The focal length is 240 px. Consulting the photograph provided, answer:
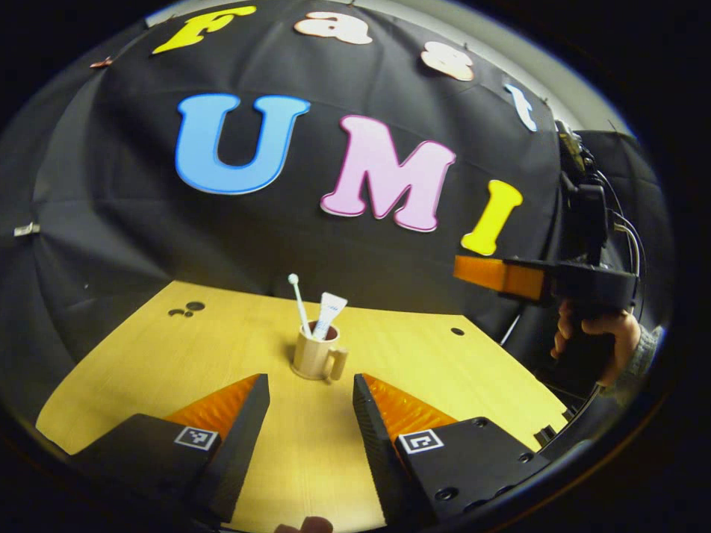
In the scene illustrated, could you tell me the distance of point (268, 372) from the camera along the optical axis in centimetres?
41.7

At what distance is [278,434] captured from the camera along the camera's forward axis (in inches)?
10.86

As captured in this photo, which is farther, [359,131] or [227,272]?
[227,272]

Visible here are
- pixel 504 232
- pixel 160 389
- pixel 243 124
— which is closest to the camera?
pixel 160 389

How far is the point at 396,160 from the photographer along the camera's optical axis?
564 mm

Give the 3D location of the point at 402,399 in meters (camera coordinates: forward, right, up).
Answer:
(0.112, 0.029, -0.083)

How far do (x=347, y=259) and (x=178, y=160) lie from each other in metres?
0.567

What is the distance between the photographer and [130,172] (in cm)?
38.8

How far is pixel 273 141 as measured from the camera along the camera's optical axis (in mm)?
475

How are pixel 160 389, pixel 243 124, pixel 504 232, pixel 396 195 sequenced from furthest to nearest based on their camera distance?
pixel 504 232 → pixel 396 195 → pixel 243 124 → pixel 160 389

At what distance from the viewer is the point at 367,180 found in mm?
576

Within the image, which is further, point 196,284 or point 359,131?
point 196,284

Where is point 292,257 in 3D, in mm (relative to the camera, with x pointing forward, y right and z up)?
(653, -176, 30)

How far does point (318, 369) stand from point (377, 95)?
75.2 centimetres

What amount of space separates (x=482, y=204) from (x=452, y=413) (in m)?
0.659

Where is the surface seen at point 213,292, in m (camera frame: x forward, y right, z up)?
(0.646, -0.437, -0.091)

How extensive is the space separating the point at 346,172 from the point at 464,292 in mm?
625

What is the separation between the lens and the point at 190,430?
2.21 inches

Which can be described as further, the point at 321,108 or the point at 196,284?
the point at 196,284

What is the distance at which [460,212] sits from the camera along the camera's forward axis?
666 mm

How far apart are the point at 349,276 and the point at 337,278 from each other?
0.034m

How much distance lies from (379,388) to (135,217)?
75.7 centimetres

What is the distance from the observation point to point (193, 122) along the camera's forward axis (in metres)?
0.391
